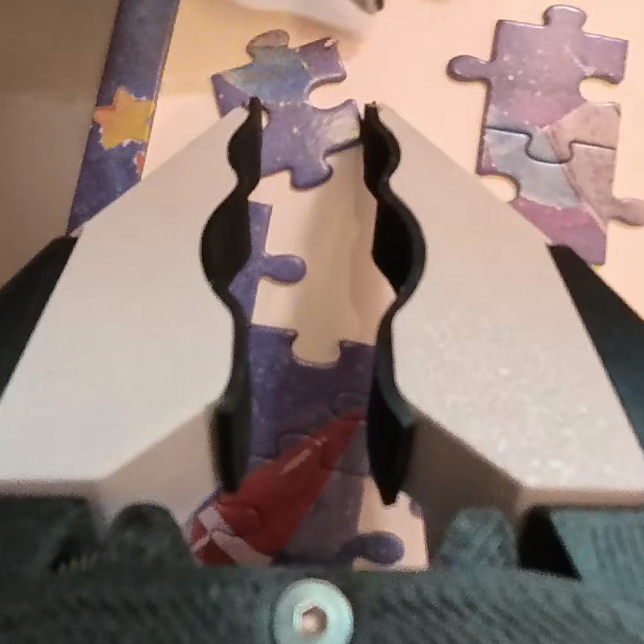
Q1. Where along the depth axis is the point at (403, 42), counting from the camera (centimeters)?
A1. Its depth is about 14.9 centimeters.

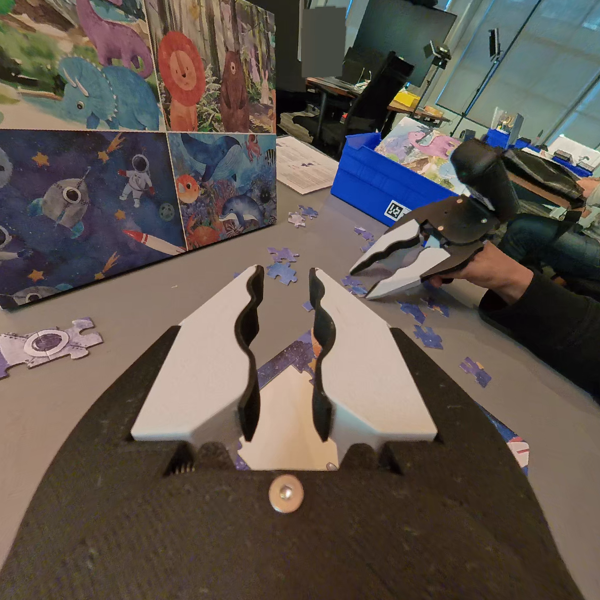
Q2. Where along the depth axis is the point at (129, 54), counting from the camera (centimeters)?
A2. Its depth is about 20.8 centimeters.

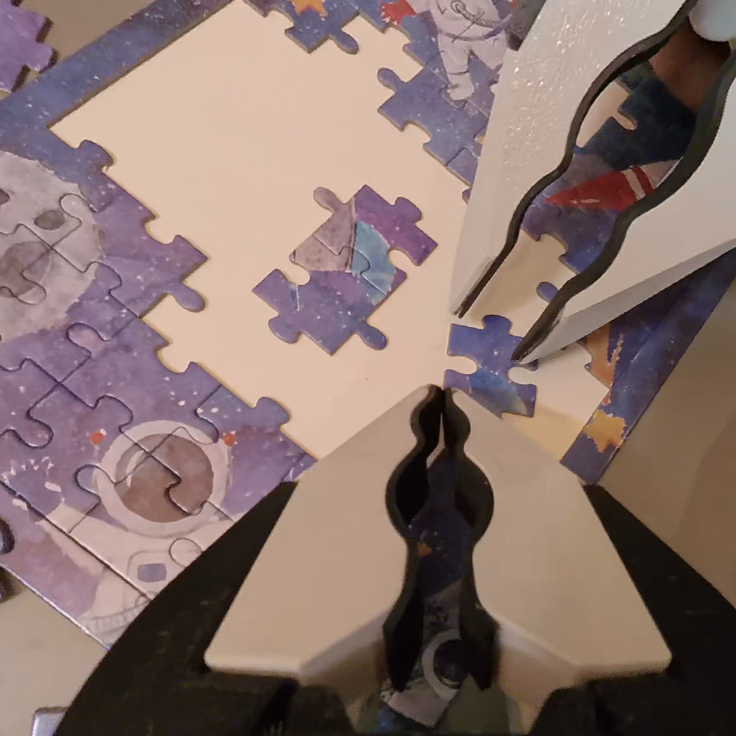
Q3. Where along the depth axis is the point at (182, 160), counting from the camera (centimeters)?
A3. Its depth is about 18.2 centimeters.

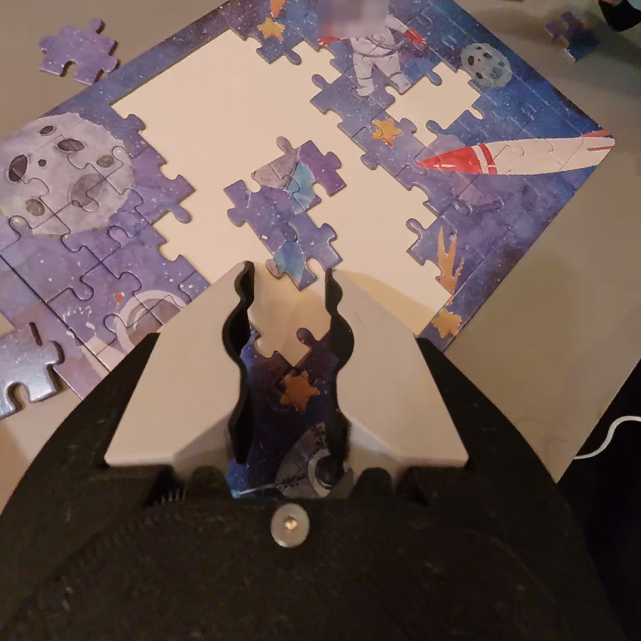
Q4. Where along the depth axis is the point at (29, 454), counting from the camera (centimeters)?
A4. Its depth is about 12.1 centimeters.

